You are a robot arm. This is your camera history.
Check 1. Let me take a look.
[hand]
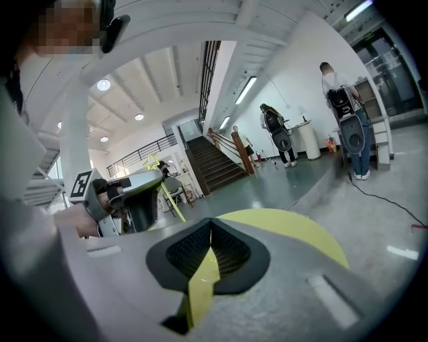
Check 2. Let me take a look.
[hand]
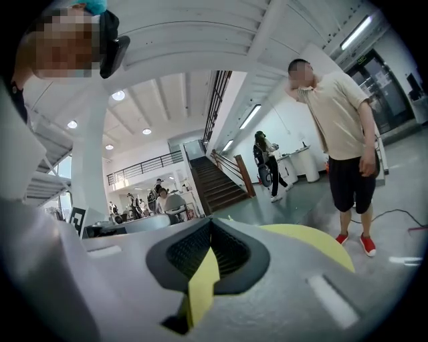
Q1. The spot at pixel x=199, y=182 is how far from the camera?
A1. ~8 feet

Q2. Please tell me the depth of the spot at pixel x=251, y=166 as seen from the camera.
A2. ~14 feet

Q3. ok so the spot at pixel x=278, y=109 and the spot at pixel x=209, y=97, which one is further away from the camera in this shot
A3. the spot at pixel x=209, y=97

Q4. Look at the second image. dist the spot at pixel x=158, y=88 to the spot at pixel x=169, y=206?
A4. ~19 feet

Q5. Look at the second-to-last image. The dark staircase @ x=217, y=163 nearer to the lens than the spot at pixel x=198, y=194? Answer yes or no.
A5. no

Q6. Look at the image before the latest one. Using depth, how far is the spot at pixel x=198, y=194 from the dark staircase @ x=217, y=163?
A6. ~4 feet

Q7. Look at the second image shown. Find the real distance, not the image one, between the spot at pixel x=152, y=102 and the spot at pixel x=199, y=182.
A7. ~19 feet

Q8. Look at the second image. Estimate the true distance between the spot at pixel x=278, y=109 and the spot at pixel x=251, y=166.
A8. ~8 feet

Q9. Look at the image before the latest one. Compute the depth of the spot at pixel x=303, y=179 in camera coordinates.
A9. ~4 feet

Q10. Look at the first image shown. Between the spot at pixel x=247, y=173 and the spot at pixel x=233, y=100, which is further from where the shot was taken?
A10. the spot at pixel x=233, y=100

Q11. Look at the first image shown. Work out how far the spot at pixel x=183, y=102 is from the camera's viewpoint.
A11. ~20 feet

